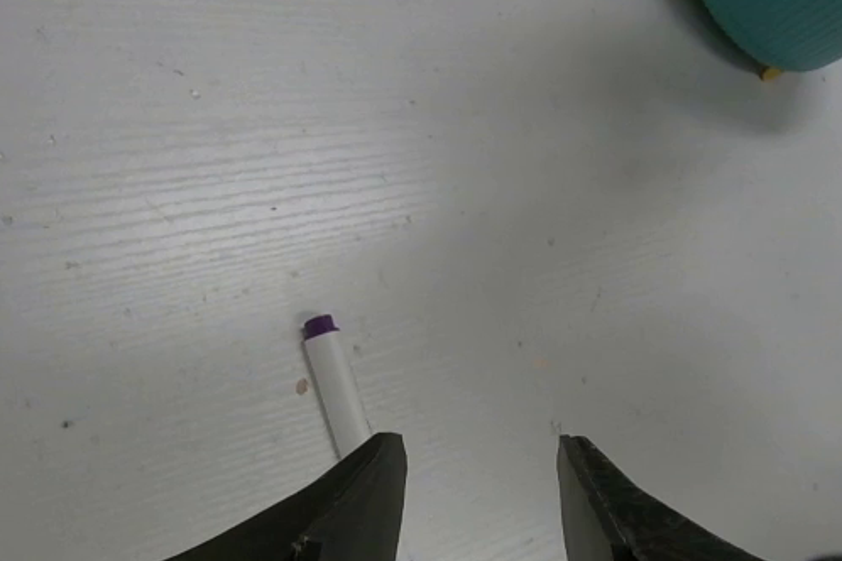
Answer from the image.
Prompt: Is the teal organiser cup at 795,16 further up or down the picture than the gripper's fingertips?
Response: up

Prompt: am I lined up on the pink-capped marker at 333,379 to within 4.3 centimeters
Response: no

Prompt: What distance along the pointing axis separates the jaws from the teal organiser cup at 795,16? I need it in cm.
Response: 27.2 centimeters

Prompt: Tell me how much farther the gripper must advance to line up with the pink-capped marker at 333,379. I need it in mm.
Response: 64 millimeters

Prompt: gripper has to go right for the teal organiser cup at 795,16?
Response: yes

